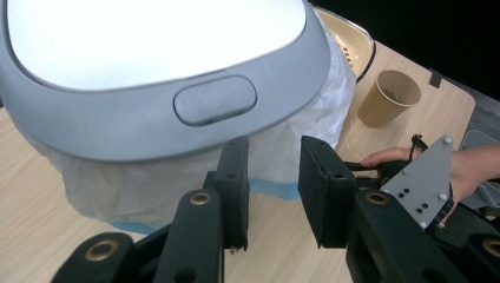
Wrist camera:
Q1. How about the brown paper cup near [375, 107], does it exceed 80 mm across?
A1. No

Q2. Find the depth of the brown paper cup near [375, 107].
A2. 0.407 m

